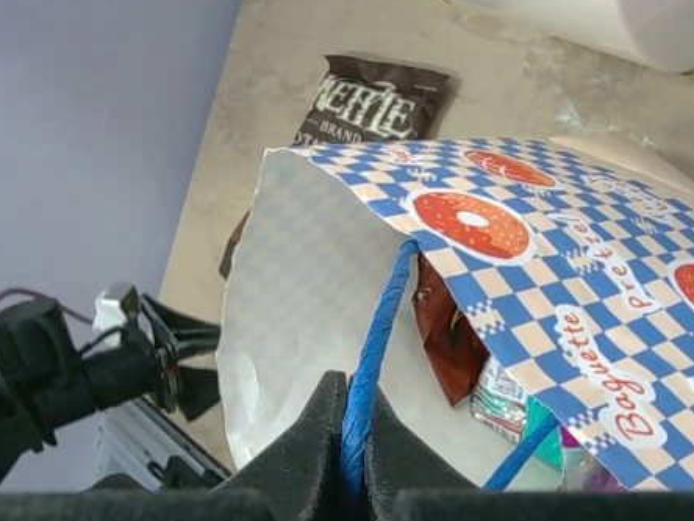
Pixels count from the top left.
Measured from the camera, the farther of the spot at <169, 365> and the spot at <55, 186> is the spot at <55, 186>.
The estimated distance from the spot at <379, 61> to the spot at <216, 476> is 51.5 cm.
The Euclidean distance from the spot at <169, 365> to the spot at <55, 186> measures 34.2 cm.
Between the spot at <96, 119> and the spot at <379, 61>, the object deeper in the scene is the spot at <96, 119>.
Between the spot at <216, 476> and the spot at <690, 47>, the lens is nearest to the spot at <690, 47>.
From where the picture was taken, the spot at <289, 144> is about 74.9 cm away.
